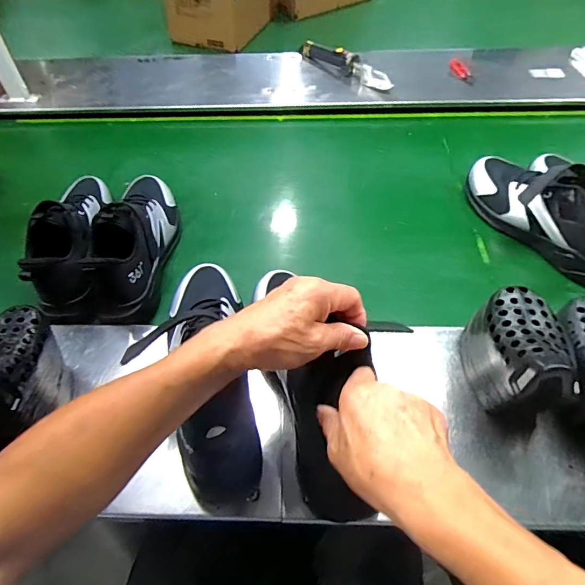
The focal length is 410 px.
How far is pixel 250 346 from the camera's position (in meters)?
0.307

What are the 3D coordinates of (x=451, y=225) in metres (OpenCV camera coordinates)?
(0.270, -0.114, 0.723)

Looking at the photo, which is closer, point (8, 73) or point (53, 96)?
point (8, 73)

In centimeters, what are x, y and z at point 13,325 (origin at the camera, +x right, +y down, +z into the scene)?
(-29.0, 3.4, 40.2)

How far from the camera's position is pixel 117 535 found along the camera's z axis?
0.803 metres

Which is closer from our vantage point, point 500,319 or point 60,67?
point 500,319

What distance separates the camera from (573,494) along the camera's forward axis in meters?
0.443

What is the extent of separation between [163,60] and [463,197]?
0.812 meters

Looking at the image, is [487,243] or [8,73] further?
[8,73]

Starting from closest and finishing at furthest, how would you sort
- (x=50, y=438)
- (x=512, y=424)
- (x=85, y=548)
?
(x=50, y=438), (x=512, y=424), (x=85, y=548)

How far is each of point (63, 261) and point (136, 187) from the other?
205 millimetres

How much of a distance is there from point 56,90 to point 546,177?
1.062 meters

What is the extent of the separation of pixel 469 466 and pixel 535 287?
0.335 metres

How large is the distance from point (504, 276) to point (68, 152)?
994mm

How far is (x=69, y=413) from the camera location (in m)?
0.273

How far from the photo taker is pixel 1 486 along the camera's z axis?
0.239 metres

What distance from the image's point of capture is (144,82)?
3.327 ft

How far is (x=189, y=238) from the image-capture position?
71.6 cm

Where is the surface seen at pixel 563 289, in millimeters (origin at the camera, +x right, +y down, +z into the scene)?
(411, -3, 654)

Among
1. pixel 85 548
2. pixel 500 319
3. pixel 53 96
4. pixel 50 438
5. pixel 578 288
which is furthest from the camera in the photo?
pixel 53 96

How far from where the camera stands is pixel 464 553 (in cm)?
23.6

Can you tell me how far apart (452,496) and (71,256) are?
527 millimetres

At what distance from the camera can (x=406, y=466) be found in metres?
0.272
